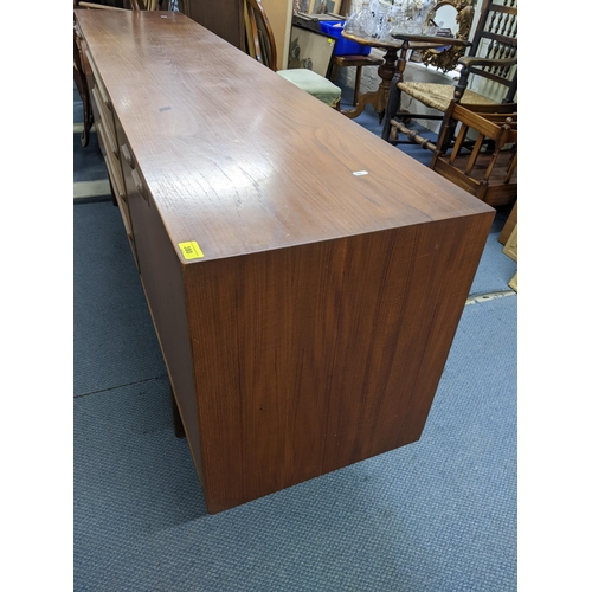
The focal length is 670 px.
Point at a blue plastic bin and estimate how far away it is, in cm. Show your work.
Pixel: (341, 42)
Opposite edges: (320, 21), (367, 55)
Size in the image = √((367 - 320)² + (55 - 21)²) = 58 px
Physical size ≈ 33.3 cm
Distance from the camera = focal length × physical size / size in the image = 670 × 33.3 / 58 = 384.7 cm
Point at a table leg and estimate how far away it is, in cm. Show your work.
Pixel: (380, 91)
Opposite edges: (352, 118), (397, 50)
Size in the image = √((397 - 352)² + (118 - 50)²) = 82 px
Physical size ≈ 43.0 cm
Distance from the camera = focal length × physical size / size in the image = 670 × 43.0 / 82 = 351.3 cm
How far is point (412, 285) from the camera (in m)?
1.525
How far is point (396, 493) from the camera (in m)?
1.841
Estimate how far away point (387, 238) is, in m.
1.458
